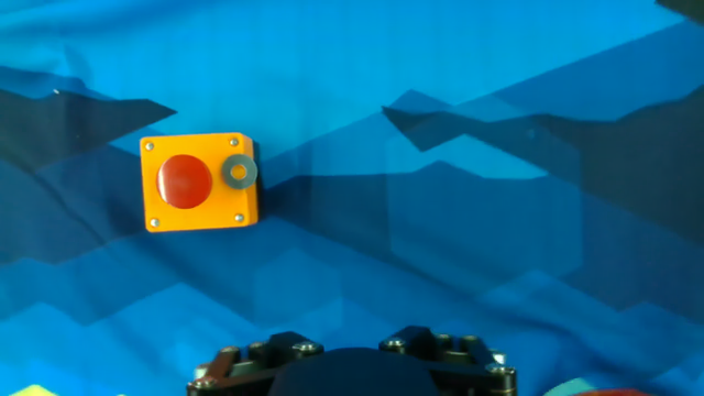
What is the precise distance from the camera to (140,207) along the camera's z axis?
1.485ft

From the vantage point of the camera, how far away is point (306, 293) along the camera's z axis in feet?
1.480

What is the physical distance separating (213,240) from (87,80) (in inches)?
7.14

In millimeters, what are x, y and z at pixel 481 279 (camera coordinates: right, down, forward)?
(113, 67, 449)

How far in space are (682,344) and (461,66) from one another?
32.0 centimetres

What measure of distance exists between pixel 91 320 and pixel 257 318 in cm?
15.2

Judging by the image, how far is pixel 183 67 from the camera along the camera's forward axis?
0.448 metres

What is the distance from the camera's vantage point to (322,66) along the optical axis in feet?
1.467

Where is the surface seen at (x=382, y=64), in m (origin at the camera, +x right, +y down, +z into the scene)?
(0.023, -0.127, 0.447)

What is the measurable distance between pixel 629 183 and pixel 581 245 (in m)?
0.071

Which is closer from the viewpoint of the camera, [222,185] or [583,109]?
[222,185]

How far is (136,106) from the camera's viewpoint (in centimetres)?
44.9

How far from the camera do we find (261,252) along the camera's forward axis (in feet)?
1.481

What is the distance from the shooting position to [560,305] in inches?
17.65

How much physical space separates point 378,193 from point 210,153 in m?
0.151

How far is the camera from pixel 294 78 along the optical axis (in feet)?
1.468

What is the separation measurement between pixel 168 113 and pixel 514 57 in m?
0.314

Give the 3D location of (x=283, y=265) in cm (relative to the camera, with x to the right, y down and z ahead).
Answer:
(-6.6, 5.5, 45.1)

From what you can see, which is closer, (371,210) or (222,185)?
(222,185)

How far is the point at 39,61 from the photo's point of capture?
0.439 meters

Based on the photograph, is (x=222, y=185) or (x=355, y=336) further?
(x=355, y=336)
